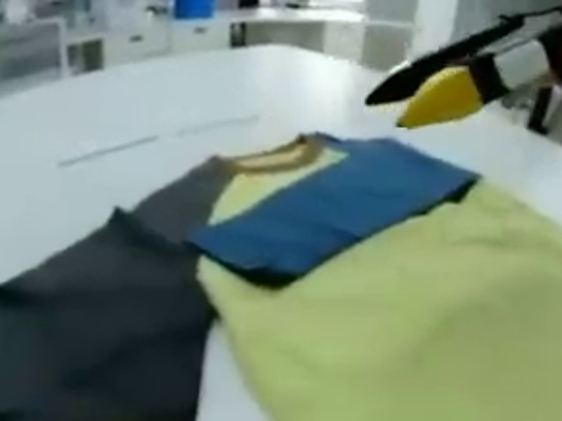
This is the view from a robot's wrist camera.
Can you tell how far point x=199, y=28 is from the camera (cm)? It's roughly 235.4 cm from the lens.
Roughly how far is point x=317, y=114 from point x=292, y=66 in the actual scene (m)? They're about 0.376 m apart.
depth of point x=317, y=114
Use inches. Around 24.0 in.
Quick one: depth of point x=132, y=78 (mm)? The camera is 843 mm from point x=132, y=78.
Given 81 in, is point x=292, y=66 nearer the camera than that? yep
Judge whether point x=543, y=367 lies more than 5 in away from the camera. yep
